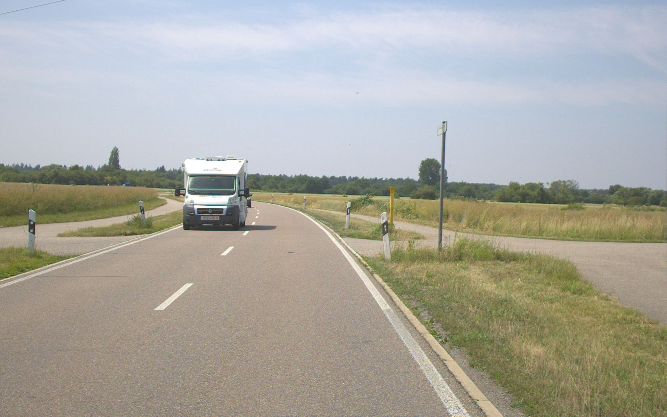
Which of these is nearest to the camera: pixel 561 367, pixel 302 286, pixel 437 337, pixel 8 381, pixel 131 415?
pixel 131 415

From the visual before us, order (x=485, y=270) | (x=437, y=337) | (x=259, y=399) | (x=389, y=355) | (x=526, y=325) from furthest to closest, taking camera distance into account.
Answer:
(x=485, y=270) → (x=526, y=325) → (x=437, y=337) → (x=389, y=355) → (x=259, y=399)

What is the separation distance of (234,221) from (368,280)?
81.4 ft

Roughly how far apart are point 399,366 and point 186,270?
1153 cm

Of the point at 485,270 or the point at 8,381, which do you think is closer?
the point at 8,381

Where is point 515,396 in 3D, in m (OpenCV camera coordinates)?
(1.39, 1.44, 8.99)

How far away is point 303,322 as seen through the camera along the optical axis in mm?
13532

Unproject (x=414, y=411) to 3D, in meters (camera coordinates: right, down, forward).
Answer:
(0.57, 1.41, 8.17)

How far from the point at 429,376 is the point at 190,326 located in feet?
13.2

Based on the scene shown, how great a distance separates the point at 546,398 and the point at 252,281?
10.6m

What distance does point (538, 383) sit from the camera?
31.2 feet

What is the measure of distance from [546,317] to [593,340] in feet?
7.03

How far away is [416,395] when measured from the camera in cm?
878

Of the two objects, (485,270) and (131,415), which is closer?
(131,415)

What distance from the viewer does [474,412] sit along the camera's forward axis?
818cm

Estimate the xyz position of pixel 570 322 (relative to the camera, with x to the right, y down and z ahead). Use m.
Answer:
(2.84, 1.40, 14.18)

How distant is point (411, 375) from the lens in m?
9.74

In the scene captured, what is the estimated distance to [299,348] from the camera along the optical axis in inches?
446

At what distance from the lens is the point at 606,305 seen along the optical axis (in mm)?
16249

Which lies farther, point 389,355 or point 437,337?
point 437,337

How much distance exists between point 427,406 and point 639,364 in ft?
10.4

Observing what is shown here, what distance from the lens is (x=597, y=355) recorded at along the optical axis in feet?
36.2

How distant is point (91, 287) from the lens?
18.0m
